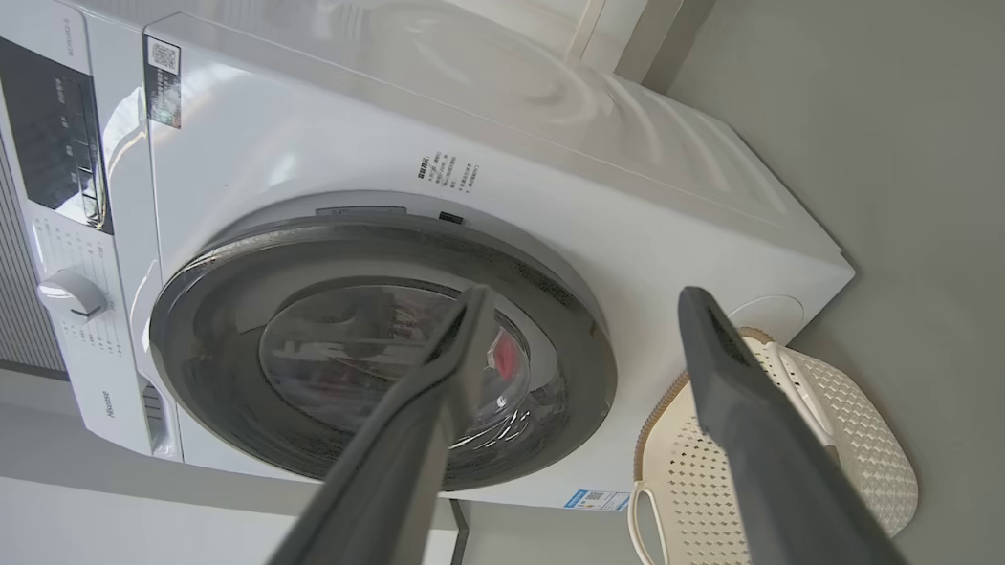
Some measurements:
For the white dial, the width is 5.5 cm.
A string stretched from the washing machine near 305,151 to the white dial near 71,297 would measure 30.5 cm.
The camera's distance to the washing machine comes out to 38.4 cm.
Measured from the camera, the white dial is 44.1 cm away.
